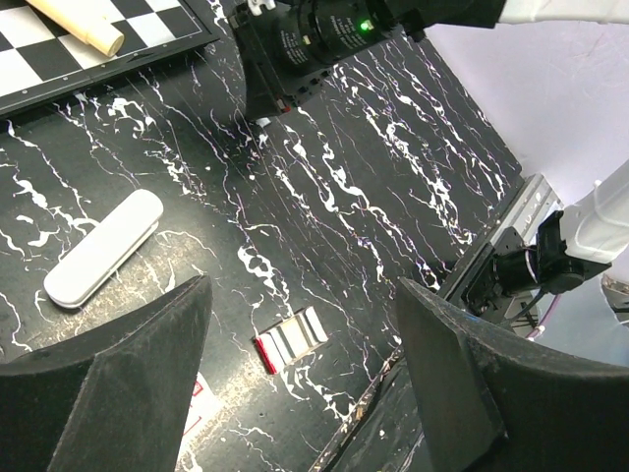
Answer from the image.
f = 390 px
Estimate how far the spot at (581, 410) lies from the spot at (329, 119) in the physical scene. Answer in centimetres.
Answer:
I'd say 49.7 centimetres.
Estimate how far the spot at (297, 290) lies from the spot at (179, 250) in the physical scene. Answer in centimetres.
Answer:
I'd say 12.7 centimetres.
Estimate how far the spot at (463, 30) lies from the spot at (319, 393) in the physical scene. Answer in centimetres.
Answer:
I'd say 67.2 centimetres.
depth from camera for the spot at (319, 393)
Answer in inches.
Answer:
Somewhere near 15.0 inches.
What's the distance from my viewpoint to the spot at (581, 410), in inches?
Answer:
2.0 inches, roughly.
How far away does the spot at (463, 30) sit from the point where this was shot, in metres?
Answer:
The depth is 0.691 metres.
